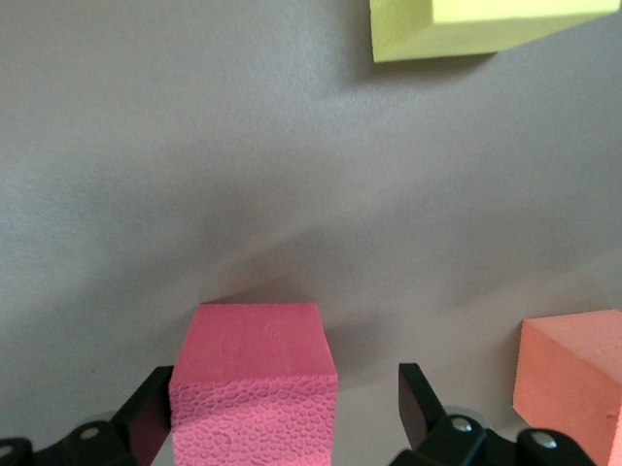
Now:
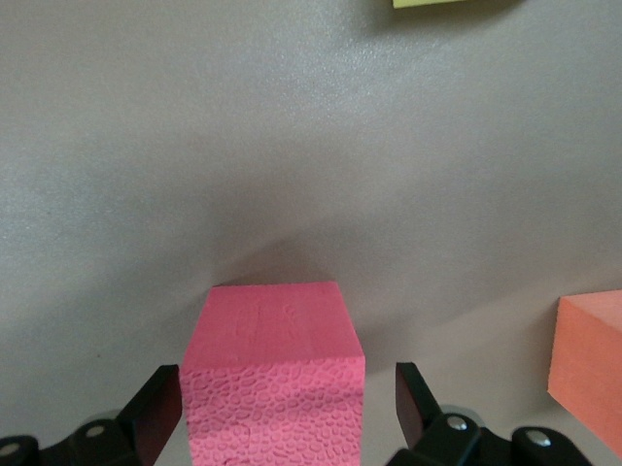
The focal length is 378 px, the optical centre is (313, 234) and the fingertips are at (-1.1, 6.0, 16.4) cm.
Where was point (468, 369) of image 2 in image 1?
[439, 385]
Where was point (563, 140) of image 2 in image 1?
[524, 180]
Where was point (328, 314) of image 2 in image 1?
[306, 333]
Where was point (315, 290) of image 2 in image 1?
[295, 311]
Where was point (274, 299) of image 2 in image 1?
[257, 318]
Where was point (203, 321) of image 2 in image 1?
[191, 338]
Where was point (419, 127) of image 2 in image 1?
[396, 166]
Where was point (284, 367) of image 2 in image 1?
[264, 382]
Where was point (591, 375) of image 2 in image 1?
[549, 392]
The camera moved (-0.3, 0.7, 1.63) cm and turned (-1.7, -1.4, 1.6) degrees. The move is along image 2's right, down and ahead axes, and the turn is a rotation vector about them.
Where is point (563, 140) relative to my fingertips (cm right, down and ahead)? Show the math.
Same point in image 1: (524, 180)
Lens distortion: small
Without the rotation = (524, 180) rotated by (1.7, 1.4, -1.6) degrees = (536, 162)
Disparity in x = 536 − 563 = -27 px
Pixels from centre = 536 − 313 = 223 px
Depth = (focal length × move right − pixels from centre × move ahead) / disparity = (378 × (-0.3) − 223 × 1.63) / (-27) = (-113.4 − 363.49) / (-27) = -476.89 / (-27) = 17.7 cm
Right of the camera ≈ 11.9 cm
Down from the camera ≈ -4.5 cm
From the fingertips = (right, down, depth) − fingertips = (11.9, -4.5, 17.7) − (-1.1, 6.0, 16.4) = (13.0, -10.5, 1.3) cm
Between the fingers? no
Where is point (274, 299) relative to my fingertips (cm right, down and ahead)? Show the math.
Same point in image 1: (257, 318)
Lens distortion: small
Without the rotation = (257, 318) rotated by (1.7, 1.4, -1.6) degrees = (269, 307)
Disparity in y = 307 − 299 = 8 px, too small to triangulate
Estimated depth ≈ 16.1 cm
Right of the camera = (x − centre x) × depth / focal length = (274 − 313) × 16.1 / 378 = -1.7 cm
Down from the camera = (y − centre y) × depth / focal length = (299 − 234) × 16.1 / 378 = 2.8 cm
From the fingertips = (right, down, depth) − fingertips = (-1.7, 2.8, 16.1) − (-1.1, 6.0, 16.4) = (-0.6, -3.2, -0.3) cm
Between the fingers? no
